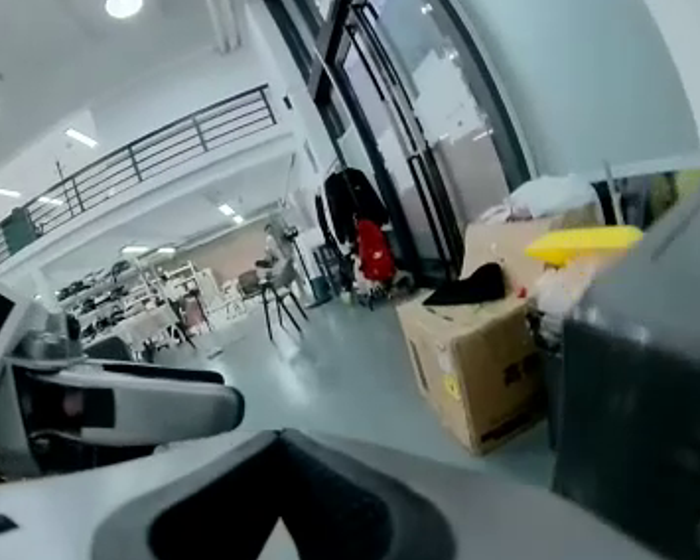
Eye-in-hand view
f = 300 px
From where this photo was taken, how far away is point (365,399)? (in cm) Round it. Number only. 156
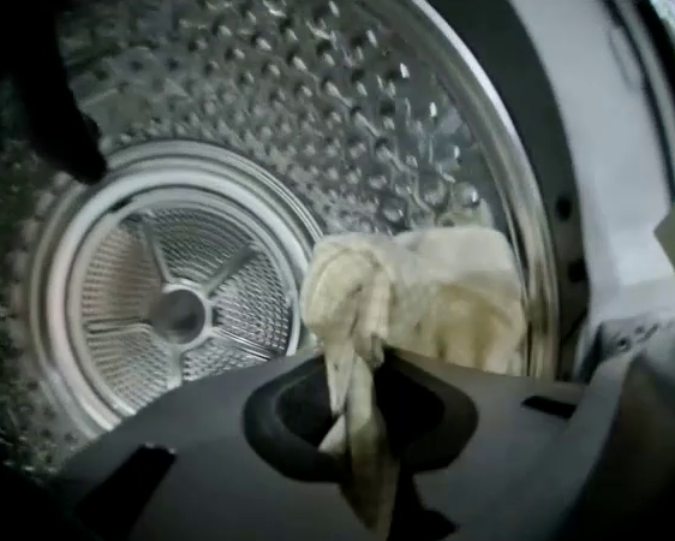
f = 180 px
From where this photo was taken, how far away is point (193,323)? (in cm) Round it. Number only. 25
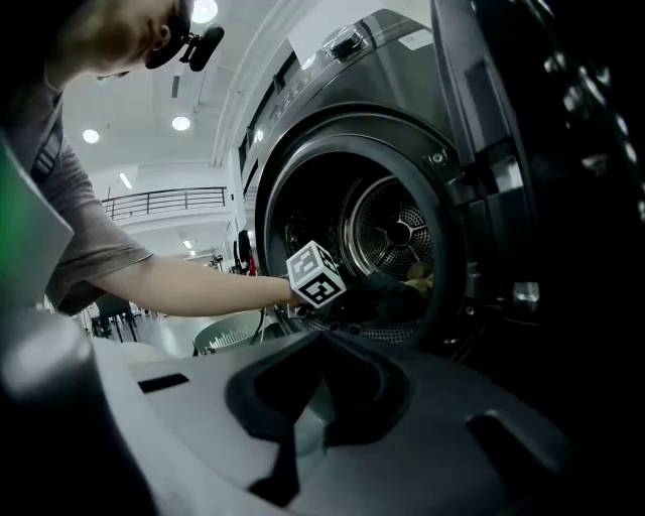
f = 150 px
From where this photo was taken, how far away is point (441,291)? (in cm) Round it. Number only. 13
